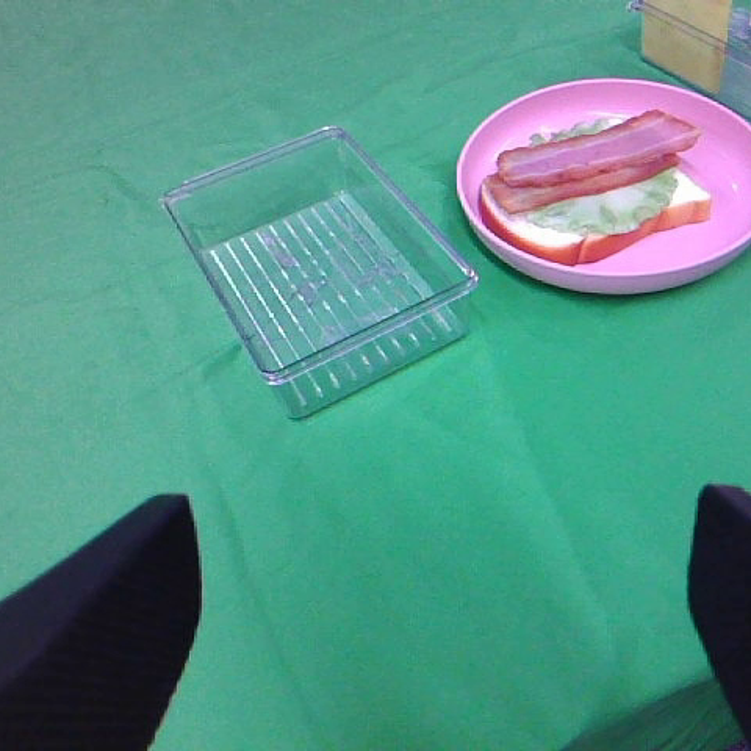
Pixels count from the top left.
To bring the bacon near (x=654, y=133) to the middle of the view, should the image content be dragged right or left?
Answer:
Left
Suppose the bacon gets nudged to the right in the picture; would it end up more centred?
Answer:
No
